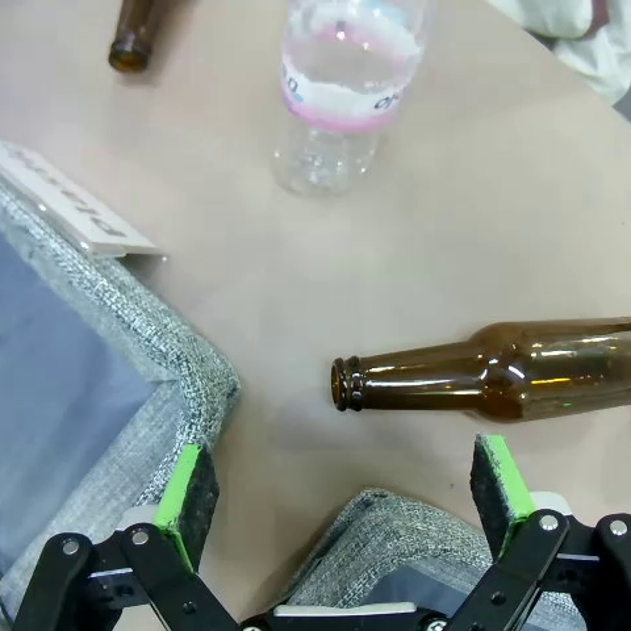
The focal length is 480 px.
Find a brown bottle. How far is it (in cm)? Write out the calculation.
Pixel: (521, 371)
Edge pixels: (494, 325), (497, 420)
Apparent size = √((497 - 494)² + (420 - 325)²) = 95 px
Real size ≈ 4.9 cm
Distance from the camera = focal length × real size / apparent size = 480 × 4.9 / 95 = 24.8 cm
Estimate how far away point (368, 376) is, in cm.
22.6
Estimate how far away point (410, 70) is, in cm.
17.2
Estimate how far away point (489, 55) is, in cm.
30.6
